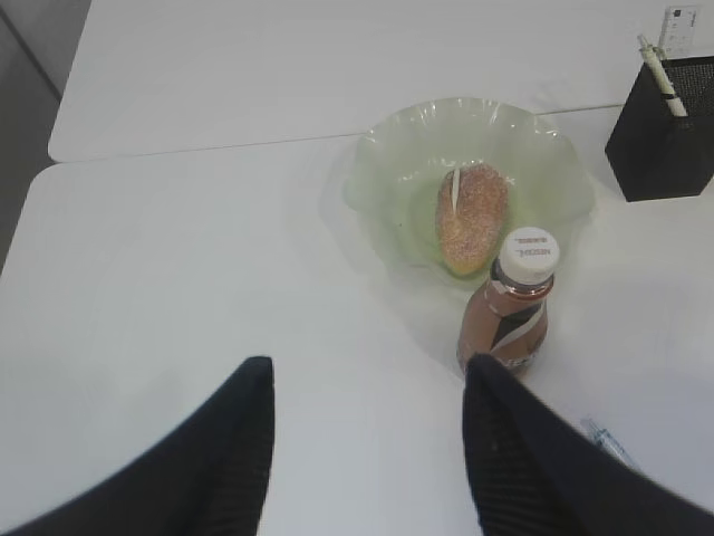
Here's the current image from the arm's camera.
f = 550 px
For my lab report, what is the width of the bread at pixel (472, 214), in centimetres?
5.7 centimetres
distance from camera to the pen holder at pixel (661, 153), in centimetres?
48.0 centimetres
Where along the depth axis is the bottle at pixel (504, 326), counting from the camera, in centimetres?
35.6 centimetres
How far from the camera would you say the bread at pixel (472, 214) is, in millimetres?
462 millimetres
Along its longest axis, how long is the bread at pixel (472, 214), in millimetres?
96 millimetres
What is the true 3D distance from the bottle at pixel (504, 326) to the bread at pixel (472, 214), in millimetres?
133 millimetres
